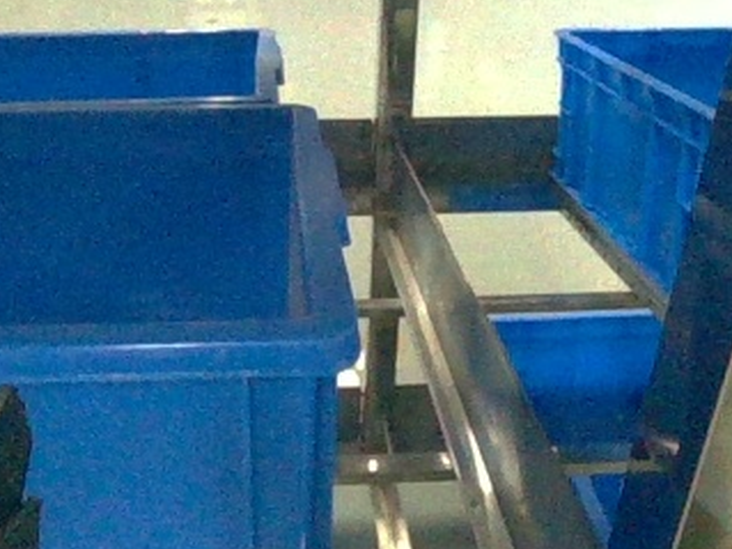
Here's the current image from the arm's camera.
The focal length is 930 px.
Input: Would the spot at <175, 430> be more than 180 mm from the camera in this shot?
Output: Yes.
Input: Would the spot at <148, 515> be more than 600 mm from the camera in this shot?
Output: No.
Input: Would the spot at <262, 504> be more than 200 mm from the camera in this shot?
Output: Yes.
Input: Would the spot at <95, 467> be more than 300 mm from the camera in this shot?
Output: Yes.
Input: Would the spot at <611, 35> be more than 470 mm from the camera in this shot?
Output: Yes.
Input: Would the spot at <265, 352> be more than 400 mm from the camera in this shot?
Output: No.
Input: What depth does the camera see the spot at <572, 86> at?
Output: About 963 mm.
